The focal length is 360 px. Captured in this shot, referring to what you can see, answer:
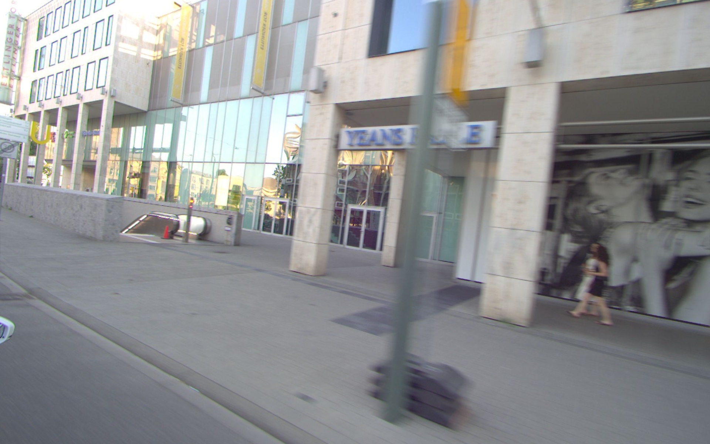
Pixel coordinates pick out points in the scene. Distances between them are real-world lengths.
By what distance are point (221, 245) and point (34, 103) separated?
139 feet

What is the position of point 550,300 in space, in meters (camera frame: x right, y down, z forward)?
(4.88, 1.67, 9.19)

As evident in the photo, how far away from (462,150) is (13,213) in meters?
20.4

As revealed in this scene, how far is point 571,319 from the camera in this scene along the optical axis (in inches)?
299

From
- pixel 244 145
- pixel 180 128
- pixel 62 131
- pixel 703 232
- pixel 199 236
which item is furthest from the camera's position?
pixel 62 131

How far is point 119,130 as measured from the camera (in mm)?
36806

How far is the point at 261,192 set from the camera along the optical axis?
24767 millimetres

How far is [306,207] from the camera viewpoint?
374 inches

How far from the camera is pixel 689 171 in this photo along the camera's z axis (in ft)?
25.9

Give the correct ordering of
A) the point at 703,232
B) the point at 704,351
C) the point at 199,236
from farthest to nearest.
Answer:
the point at 199,236 > the point at 703,232 > the point at 704,351

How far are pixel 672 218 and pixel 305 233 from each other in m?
8.35

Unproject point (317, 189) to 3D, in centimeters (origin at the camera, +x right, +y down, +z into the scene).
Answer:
(-100, -103, 931)

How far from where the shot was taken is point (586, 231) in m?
8.87

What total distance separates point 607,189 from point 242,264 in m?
9.39

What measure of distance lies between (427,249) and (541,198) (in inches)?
177

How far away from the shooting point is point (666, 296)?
7.99 metres

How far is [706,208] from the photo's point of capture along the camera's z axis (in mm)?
7729

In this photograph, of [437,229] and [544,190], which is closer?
[437,229]

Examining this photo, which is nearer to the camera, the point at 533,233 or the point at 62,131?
the point at 533,233

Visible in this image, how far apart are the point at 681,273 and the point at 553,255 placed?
2.47 m

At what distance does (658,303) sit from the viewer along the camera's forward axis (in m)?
8.08

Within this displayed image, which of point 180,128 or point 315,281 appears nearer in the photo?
point 315,281

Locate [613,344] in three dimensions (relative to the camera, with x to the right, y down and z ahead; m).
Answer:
(4.26, 1.80, 6.06)
